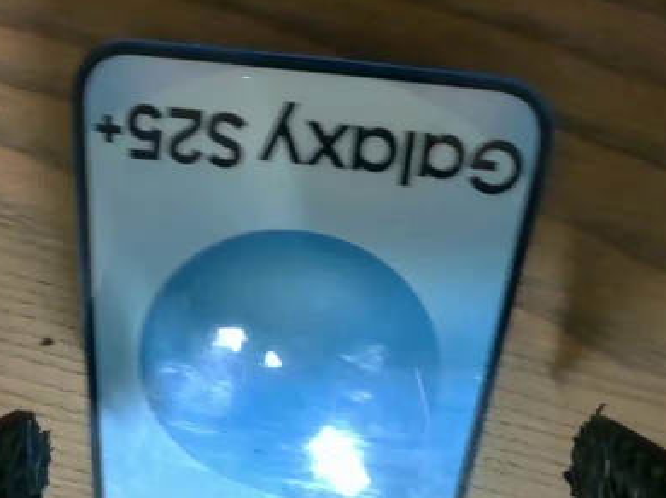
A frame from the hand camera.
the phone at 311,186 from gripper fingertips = 1.7 in.
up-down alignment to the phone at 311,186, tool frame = Up 1.6 in.
